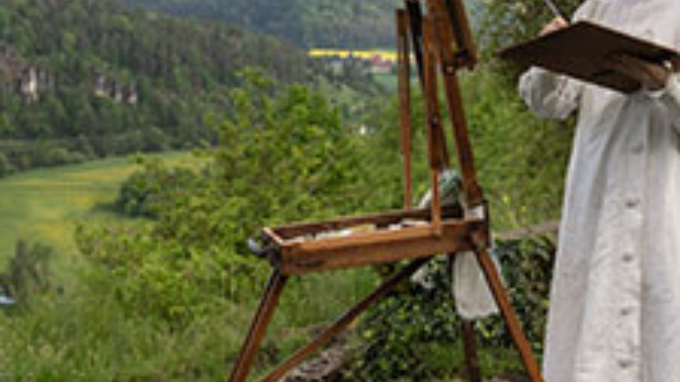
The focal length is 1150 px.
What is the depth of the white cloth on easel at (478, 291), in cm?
382.0
